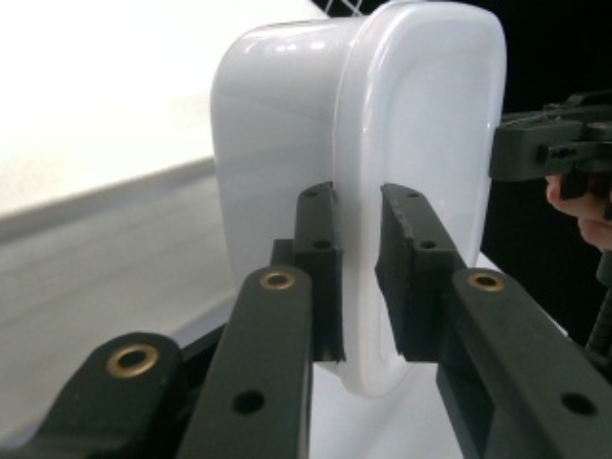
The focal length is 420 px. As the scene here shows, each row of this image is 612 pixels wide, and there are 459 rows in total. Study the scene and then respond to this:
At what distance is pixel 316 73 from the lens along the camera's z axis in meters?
0.136

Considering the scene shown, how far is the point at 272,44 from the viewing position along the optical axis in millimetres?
159

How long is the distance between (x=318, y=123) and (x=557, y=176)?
17.3 centimetres

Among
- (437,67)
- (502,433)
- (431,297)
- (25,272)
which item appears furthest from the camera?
(25,272)

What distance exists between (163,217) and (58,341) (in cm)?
13.7

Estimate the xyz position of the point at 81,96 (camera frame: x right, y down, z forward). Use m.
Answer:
(-0.238, -0.141, 0.453)

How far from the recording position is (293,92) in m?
0.143

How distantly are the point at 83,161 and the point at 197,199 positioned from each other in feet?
0.356

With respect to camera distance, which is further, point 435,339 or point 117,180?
point 117,180

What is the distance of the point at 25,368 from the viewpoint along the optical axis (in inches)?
10.77

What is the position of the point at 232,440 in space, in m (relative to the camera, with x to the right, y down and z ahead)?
(-0.008, 0.023, 0.046)

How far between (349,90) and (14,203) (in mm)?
333

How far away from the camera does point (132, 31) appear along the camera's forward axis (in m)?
0.566

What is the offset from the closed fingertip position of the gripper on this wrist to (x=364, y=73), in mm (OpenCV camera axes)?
(5, -39, 8)

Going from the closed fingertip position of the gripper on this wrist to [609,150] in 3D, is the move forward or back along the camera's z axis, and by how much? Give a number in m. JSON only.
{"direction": "forward", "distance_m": 0.066}

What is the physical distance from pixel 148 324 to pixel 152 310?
0.039 feet

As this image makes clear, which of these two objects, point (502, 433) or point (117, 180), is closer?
point (502, 433)

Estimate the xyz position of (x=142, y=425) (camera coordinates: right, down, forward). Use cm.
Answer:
(-1.9, 2.3, 5.0)

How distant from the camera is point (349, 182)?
12.5 centimetres

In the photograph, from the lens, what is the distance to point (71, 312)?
0.305 metres

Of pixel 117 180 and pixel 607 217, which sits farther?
pixel 117 180

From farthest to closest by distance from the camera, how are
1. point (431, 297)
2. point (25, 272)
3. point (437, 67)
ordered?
point (25, 272), point (437, 67), point (431, 297)

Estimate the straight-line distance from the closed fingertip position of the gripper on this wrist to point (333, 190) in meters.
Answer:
0.023

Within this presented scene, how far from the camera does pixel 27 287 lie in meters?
0.303

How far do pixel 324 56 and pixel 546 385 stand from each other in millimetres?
118

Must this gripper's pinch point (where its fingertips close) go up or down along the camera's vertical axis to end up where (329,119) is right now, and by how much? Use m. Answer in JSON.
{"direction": "up", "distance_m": 0.030}

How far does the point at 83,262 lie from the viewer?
1.088 ft
